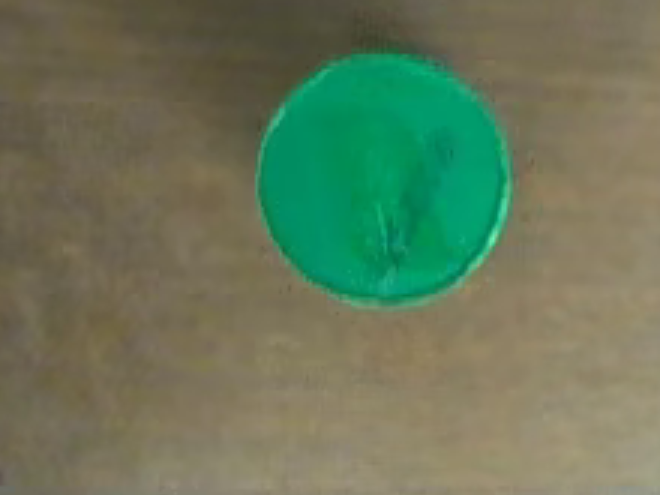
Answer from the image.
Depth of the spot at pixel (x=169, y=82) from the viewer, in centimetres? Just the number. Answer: 35.1
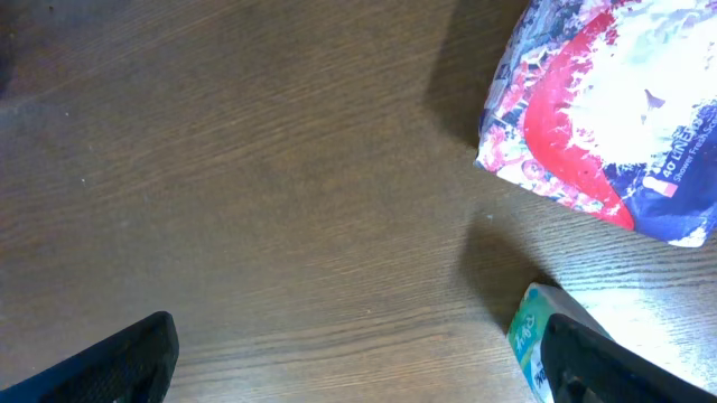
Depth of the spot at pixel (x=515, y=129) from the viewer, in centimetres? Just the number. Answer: 19.3
